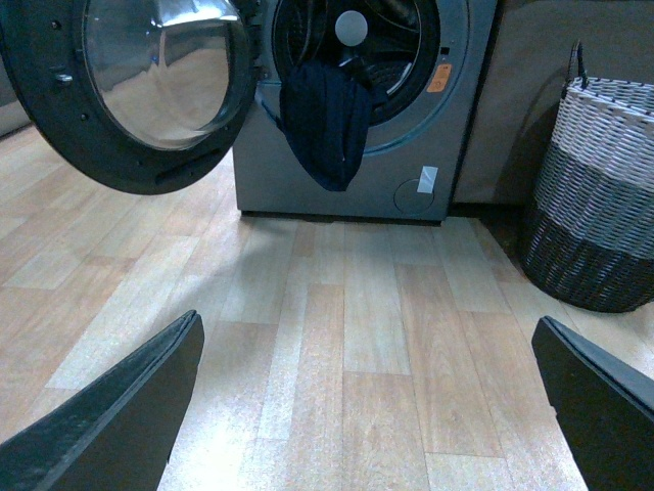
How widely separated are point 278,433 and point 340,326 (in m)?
0.273

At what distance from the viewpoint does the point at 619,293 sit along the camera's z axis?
90.1 centimetres

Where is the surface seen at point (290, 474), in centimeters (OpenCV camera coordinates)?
(-5.3, 32.4, 59.1)

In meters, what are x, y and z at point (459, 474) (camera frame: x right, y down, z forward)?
(0.197, 0.331, 0.602)

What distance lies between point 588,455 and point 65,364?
0.841m

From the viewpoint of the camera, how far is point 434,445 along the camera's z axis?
2.102 ft

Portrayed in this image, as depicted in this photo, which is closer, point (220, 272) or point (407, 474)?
point (407, 474)

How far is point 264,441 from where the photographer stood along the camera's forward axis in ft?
2.071

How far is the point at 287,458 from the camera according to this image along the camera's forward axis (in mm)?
610

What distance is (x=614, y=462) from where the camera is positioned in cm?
7.8

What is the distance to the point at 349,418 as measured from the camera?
0.674 m

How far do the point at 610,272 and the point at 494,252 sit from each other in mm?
317

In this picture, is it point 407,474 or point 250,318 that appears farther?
point 250,318

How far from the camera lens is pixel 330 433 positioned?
2.133 ft

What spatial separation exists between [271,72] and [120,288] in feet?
1.959

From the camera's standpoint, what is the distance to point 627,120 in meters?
0.752

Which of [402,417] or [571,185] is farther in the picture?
[571,185]
